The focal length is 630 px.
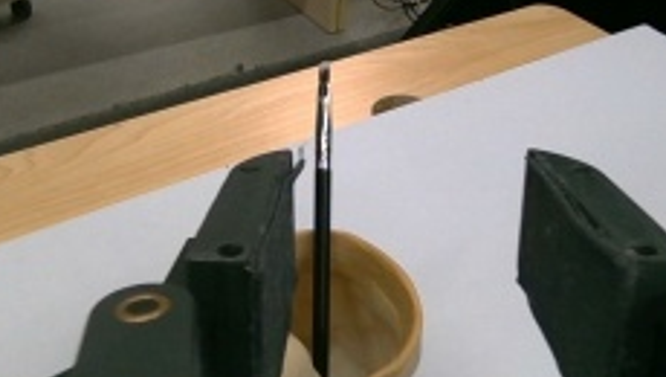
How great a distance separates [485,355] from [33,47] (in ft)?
5.302

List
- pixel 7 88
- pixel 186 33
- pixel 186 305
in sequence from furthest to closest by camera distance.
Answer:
pixel 186 33 → pixel 7 88 → pixel 186 305

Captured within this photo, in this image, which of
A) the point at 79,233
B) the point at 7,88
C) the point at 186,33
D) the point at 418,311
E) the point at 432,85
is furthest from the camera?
the point at 186,33

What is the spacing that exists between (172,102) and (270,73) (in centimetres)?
26.2

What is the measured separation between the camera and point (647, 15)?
4.090ft

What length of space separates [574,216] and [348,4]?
5.698 ft

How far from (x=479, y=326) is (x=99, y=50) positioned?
5.031 ft

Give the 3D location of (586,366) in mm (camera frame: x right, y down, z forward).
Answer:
(33, 23, 82)

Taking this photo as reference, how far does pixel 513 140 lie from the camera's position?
1.311 ft

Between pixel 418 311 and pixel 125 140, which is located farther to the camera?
pixel 125 140

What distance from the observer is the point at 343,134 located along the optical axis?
15.50 inches

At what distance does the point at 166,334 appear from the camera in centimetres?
6.6

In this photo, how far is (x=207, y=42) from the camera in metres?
1.675

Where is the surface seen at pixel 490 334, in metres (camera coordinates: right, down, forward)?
(0.072, 0.066, 0.288)

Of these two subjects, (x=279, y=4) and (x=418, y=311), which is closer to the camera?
(x=418, y=311)

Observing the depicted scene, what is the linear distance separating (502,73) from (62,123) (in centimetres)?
117.0

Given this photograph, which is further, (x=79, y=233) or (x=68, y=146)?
(x=68, y=146)

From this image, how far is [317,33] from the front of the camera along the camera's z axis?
174.7 cm

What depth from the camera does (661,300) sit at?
7.1 centimetres

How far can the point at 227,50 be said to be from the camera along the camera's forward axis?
164.8 centimetres

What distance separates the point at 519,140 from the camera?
40.0cm

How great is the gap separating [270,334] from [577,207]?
0.045 m

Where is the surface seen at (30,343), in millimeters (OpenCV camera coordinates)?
(-128, 65, 270)
